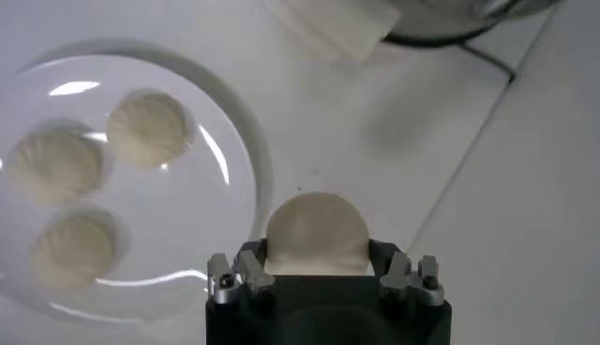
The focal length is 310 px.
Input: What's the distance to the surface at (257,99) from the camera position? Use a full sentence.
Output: The distance from the camera to the surface at (257,99) is 0.407 m.
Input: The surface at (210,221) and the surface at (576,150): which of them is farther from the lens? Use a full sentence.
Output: Between the surface at (210,221) and the surface at (576,150), the more distant from the lens is the surface at (576,150).
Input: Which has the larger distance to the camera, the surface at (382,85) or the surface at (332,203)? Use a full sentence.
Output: When the surface at (382,85) and the surface at (332,203) are compared by camera distance, the farther is the surface at (382,85).
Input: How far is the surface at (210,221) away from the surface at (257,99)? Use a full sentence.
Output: In the real scene, the surface at (210,221) and the surface at (257,99) are separated by 0.178 m, point to point.
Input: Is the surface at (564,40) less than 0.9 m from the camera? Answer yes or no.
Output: Yes
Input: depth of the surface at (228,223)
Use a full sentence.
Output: From where the picture was taken, the surface at (228,223) is about 0.428 m away.
